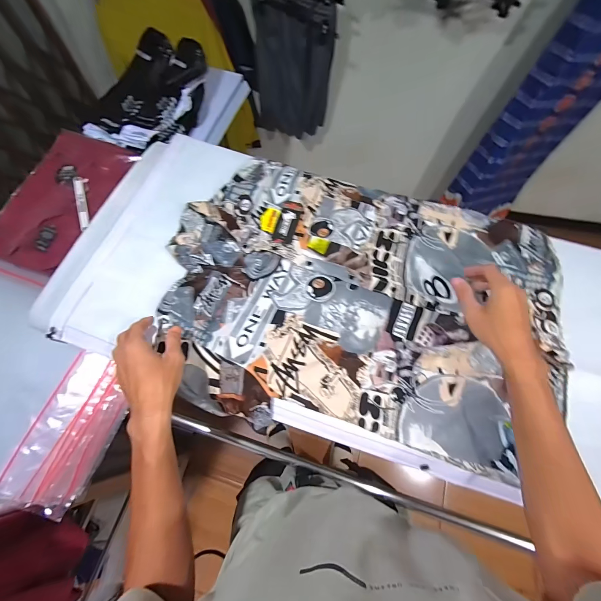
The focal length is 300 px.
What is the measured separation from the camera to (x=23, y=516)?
489mm

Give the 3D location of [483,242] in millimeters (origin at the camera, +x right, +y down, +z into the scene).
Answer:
(354, -111, 568)

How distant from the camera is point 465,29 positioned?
112.4 cm

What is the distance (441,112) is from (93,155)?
1418mm

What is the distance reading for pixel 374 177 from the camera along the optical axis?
160.2 centimetres

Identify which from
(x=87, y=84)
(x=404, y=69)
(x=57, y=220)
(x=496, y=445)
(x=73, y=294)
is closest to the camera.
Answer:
(x=496, y=445)

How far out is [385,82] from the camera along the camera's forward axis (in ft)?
4.321

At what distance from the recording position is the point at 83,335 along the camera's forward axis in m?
0.527

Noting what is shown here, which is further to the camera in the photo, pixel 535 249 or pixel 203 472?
pixel 203 472

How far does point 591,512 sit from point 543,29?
157.1 centimetres

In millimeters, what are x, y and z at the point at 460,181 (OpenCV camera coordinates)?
(761, -567, 1395)

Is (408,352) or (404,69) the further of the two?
(404,69)

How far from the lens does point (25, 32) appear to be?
1288 millimetres

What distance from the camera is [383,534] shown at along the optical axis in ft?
1.105

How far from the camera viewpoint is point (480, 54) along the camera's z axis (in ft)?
3.848

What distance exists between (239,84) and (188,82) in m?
0.185

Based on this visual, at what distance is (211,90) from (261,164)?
1.384ft

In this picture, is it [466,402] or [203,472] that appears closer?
[466,402]

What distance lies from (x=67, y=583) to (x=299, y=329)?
648 millimetres

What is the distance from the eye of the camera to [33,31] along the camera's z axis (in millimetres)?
1311

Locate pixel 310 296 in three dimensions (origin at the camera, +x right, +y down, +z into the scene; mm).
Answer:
(18, -8, 532)

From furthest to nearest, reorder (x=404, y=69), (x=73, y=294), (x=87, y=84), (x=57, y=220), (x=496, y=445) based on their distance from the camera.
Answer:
(x=87, y=84), (x=404, y=69), (x=57, y=220), (x=73, y=294), (x=496, y=445)

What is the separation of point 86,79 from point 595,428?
90.03 inches
